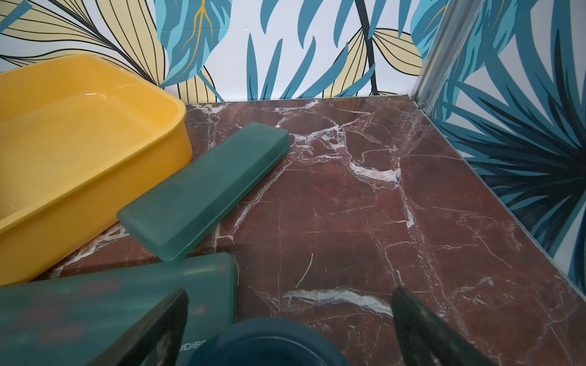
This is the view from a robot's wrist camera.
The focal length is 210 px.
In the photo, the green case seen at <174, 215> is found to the left of the gripper.
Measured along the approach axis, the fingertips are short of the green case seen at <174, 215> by 7.9 cm.
